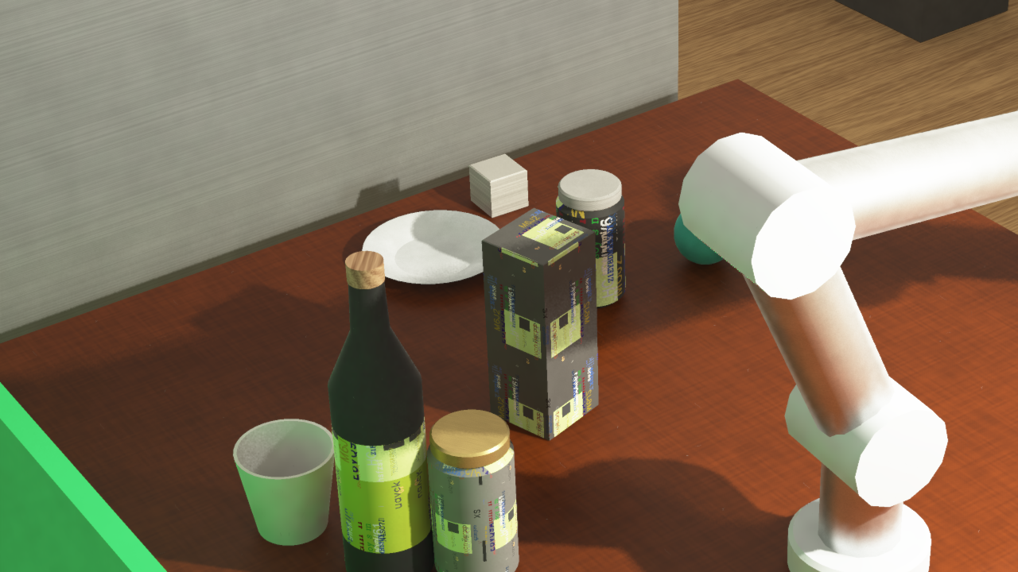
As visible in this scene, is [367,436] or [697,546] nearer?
[367,436]

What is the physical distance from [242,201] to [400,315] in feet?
1.086

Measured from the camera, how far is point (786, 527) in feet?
6.264

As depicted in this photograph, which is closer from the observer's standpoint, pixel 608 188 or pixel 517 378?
pixel 517 378

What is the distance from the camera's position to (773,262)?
1.585 meters

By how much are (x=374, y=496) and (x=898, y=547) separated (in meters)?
0.432

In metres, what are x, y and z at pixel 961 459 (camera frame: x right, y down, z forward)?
(0.404, 0.155, 1.983)

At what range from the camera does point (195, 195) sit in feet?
7.956

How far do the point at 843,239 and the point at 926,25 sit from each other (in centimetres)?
291.1

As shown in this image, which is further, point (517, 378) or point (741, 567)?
point (517, 378)

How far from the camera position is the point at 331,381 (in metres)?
1.783

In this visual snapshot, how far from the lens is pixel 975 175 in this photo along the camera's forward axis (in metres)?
1.745

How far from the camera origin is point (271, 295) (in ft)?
7.423

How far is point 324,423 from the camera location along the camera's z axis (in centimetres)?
206.8

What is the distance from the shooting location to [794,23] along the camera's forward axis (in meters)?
4.534

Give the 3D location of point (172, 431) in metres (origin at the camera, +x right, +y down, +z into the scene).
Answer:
(-0.313, 0.136, 2.066)

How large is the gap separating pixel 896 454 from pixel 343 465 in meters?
0.444

